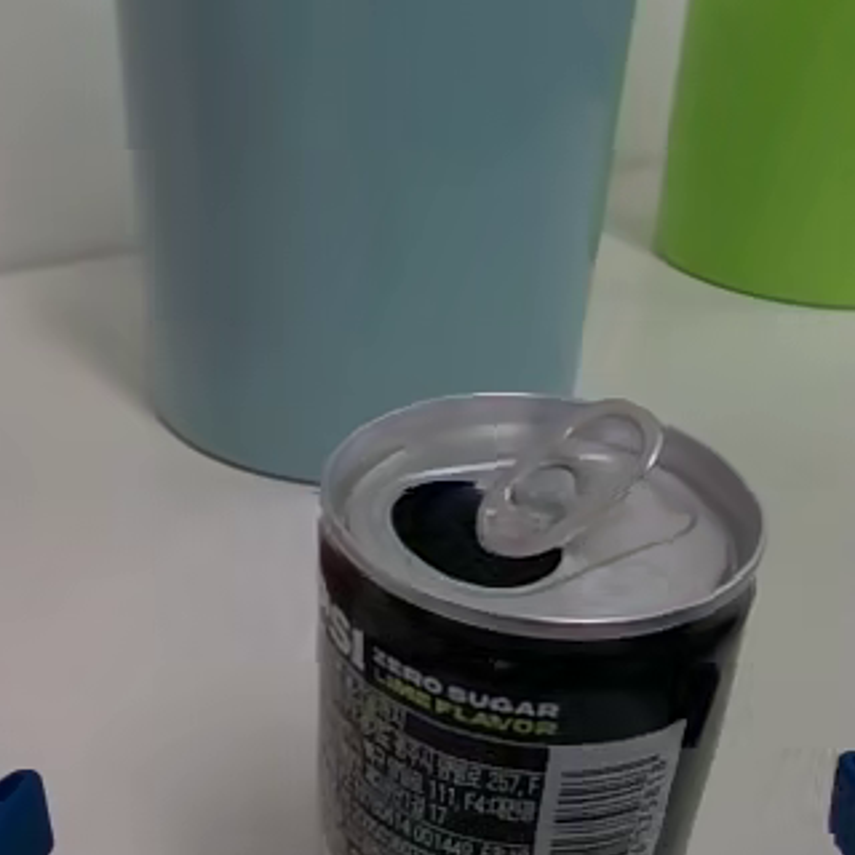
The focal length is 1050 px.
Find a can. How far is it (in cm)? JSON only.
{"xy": [527, 671], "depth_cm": 10.6}
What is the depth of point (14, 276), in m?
0.47
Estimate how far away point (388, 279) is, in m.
0.29
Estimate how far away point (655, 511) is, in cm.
12.5
